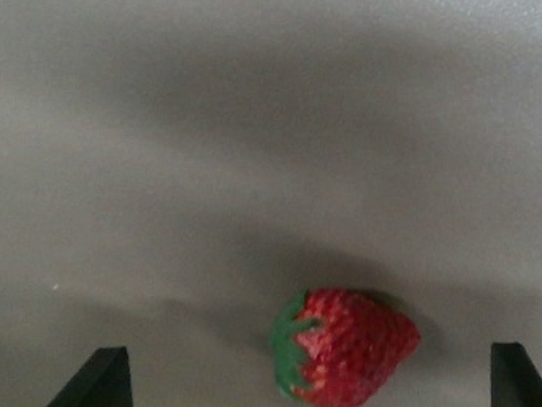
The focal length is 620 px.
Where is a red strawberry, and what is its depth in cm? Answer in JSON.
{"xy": [339, 341], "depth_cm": 15.7}
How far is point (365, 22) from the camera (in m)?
0.159
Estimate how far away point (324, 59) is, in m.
0.162
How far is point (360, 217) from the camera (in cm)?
17.1
